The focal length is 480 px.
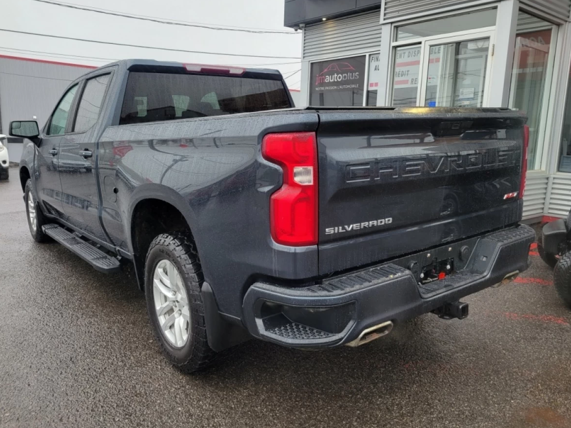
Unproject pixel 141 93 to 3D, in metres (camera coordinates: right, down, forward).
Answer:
(-1.14, -0.95, 3.74)

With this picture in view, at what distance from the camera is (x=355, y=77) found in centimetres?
1021

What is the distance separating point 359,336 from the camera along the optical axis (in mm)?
2152

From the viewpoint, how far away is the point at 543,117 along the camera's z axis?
22.9ft

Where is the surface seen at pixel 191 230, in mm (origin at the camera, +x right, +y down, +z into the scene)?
(-511, 89, 2582)

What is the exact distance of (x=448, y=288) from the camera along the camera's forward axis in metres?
2.53

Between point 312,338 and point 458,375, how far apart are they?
51.7 inches

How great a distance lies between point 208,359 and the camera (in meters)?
2.73

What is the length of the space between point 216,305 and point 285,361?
0.89 m

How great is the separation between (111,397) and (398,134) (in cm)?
213

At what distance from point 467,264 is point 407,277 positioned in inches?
29.5

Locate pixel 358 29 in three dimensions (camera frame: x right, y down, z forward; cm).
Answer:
(151, -381, 982)

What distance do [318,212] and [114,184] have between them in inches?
75.3

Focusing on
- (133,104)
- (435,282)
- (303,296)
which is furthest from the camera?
(133,104)

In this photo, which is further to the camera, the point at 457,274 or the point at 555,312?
the point at 555,312

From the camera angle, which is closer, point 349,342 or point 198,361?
point 349,342

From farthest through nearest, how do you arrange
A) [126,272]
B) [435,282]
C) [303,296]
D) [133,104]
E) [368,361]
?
[126,272]
[133,104]
[368,361]
[435,282]
[303,296]

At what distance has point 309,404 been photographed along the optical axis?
104 inches

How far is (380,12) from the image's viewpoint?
8551mm

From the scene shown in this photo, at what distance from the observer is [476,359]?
313 centimetres

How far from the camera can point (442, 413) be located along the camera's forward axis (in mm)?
2547

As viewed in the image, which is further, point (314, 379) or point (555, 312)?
point (555, 312)

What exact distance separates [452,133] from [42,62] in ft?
78.6
